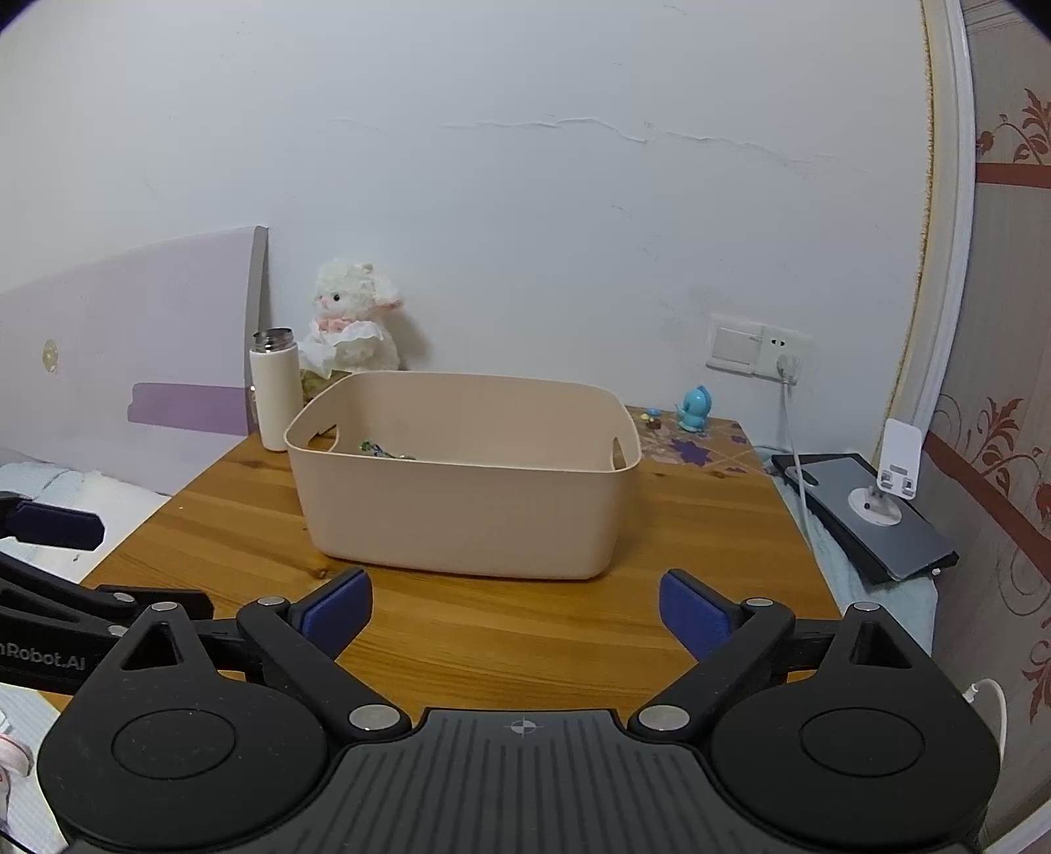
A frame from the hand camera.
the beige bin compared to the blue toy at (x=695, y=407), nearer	The beige bin
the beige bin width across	26.3 cm
